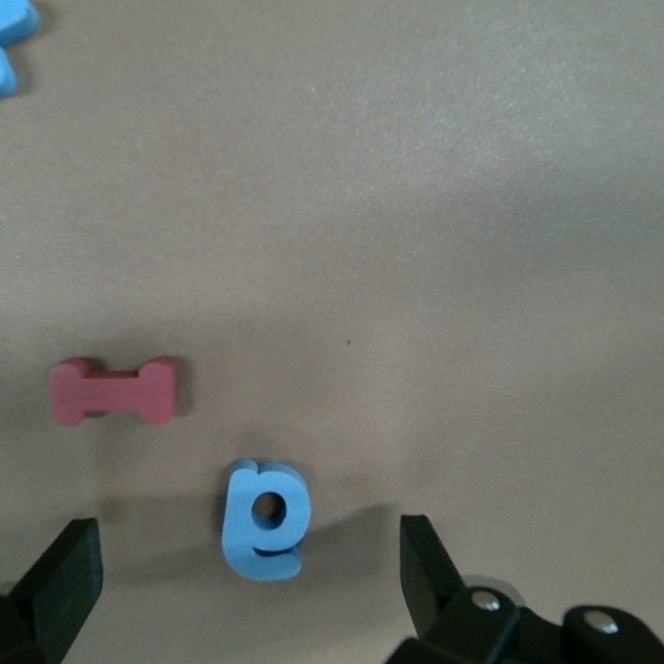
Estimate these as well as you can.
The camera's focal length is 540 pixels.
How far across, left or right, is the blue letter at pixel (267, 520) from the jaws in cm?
right: 0.6

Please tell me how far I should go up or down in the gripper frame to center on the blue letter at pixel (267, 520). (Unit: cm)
up: 0.6

